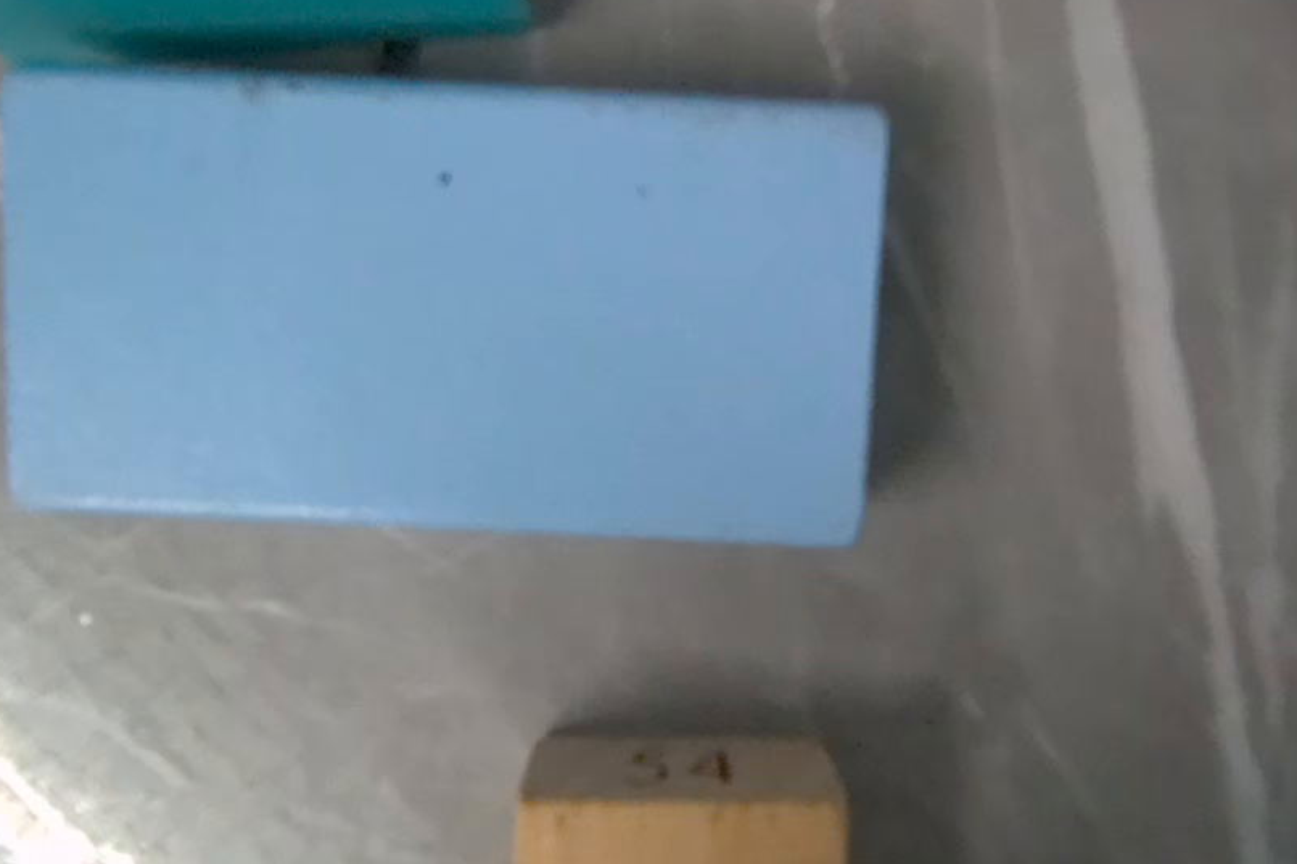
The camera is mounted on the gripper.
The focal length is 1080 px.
Along its longest axis, the blue block seen at x=354, y=300 measures 2.4 inches.
The blue block seen at x=354, y=300 lies at roughly 2.9 inches from the camera.
